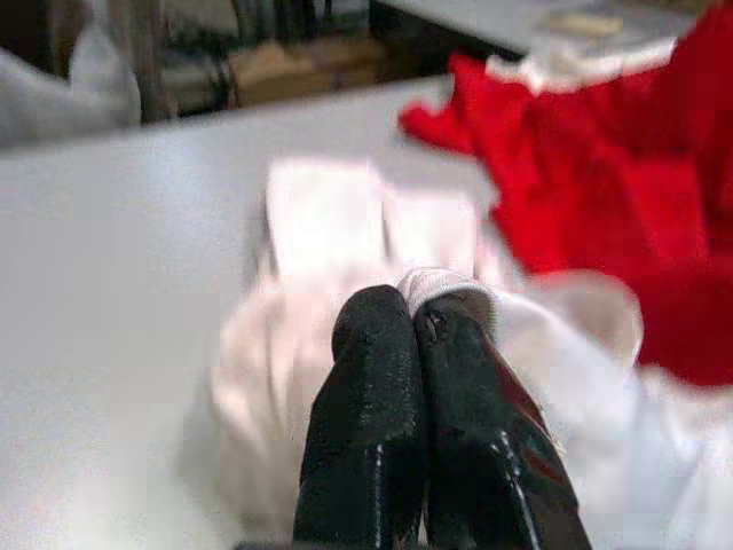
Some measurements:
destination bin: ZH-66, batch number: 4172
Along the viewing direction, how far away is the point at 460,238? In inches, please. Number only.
11.1
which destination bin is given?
bin ZH-66
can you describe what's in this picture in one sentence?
a black two-fingered gripper is pinching a piece of white fabric on a pale tabletop, with more white and red cloth beside it and a blurry cluttered background.
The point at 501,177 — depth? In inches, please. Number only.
14.7
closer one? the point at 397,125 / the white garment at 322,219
white garment at 322,219
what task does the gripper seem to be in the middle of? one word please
grasping
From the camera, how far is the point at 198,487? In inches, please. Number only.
7.9
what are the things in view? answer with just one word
fabrics
